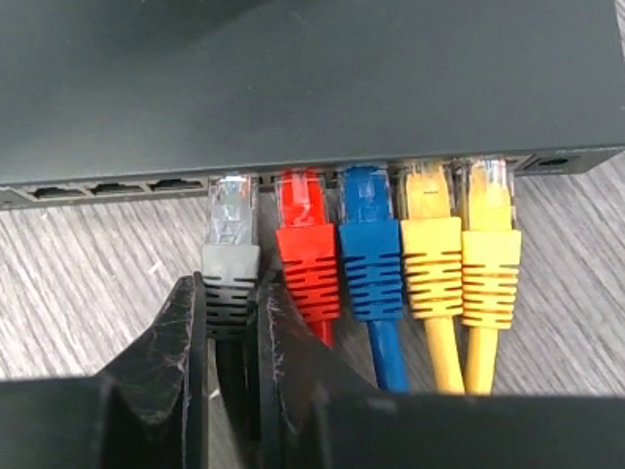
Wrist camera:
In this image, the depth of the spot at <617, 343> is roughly 15.3 cm.
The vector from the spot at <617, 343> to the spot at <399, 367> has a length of 5.5 cm.
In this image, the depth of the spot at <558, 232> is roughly 15.7 cm.
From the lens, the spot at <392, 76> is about 13.6 cm away.
